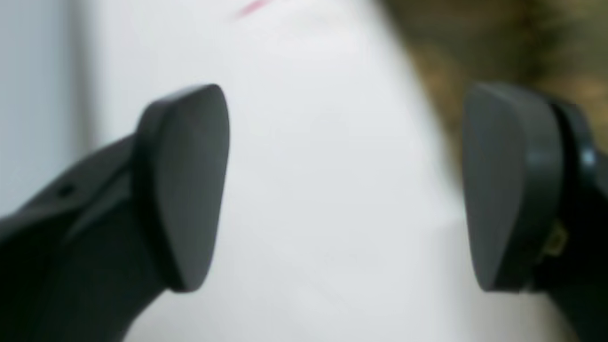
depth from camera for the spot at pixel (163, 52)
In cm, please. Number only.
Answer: 39.0
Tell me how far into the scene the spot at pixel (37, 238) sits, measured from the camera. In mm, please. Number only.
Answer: 70
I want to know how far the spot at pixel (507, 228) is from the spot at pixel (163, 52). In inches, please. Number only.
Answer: 14.0
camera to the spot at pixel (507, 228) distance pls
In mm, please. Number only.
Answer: 81
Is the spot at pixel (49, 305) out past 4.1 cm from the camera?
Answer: yes
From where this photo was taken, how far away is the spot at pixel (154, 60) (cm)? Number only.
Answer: 39.6
